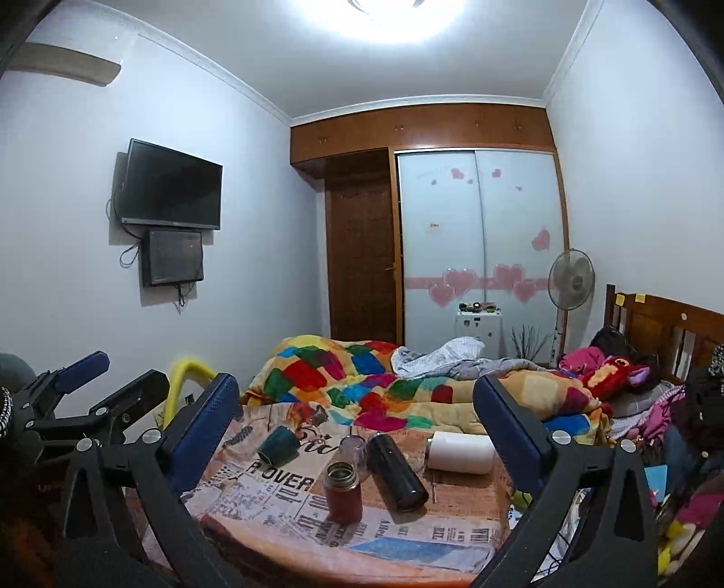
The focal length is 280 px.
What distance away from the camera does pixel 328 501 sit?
37.2 cm

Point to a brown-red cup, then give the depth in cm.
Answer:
(343, 493), 35.7 cm

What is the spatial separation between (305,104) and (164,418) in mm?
2765

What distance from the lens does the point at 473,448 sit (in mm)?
451

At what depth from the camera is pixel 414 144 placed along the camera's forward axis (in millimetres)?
2179

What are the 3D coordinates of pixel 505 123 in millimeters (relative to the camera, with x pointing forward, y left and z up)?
(1875, -1380, 1591)

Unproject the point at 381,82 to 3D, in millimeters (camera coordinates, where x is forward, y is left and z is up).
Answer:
(1842, -241, 1835)

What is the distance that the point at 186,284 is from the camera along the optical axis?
1.440 m

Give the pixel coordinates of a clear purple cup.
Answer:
(353, 448)

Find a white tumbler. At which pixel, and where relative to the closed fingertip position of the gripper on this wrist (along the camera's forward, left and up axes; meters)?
(462, 452), offset (0.325, -0.211, -0.262)

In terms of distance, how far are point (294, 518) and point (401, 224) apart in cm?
229.4

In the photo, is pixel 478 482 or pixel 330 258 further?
pixel 330 258

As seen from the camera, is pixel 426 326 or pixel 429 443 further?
pixel 426 326

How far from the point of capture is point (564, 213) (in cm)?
183.3

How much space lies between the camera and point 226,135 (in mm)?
1657

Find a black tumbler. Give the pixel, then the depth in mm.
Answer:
[397, 471], 445 mm

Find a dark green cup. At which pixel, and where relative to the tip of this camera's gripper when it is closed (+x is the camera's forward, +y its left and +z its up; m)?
[277,446], offset (0.421, 0.170, -0.293)

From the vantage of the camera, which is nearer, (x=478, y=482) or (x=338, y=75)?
(x=478, y=482)

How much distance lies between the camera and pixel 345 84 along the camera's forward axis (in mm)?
1864

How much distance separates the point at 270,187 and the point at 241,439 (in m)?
2.120

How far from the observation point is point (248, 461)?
556mm

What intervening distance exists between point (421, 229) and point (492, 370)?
1640 mm
